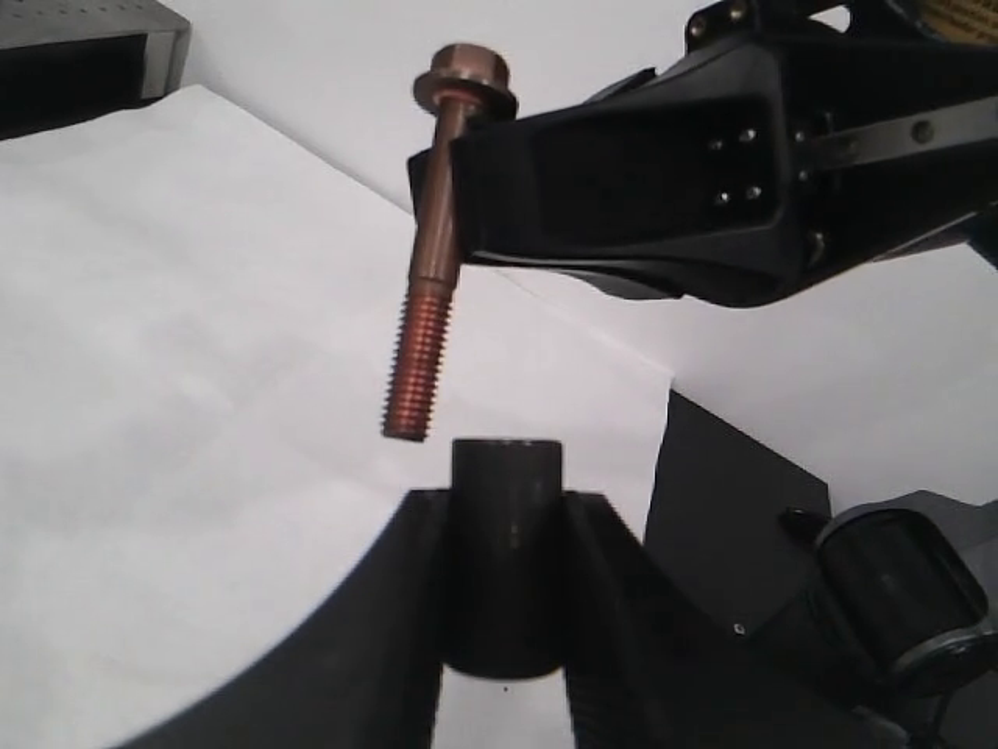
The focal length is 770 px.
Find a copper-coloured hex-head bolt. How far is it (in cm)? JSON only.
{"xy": [423, 295], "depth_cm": 13.6}
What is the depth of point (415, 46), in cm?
69.4
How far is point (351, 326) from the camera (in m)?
0.602
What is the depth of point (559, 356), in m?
0.702
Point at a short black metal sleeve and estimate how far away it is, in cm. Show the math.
Pixel: (507, 571)
Edge pixels: (501, 440), (501, 679)
Apparent size = 679 - 440 = 239 px
Physical size ~ 3.1 cm
Depth = focal length * physical size / apparent size = 770 * 3.1 / 239 = 10.0 cm
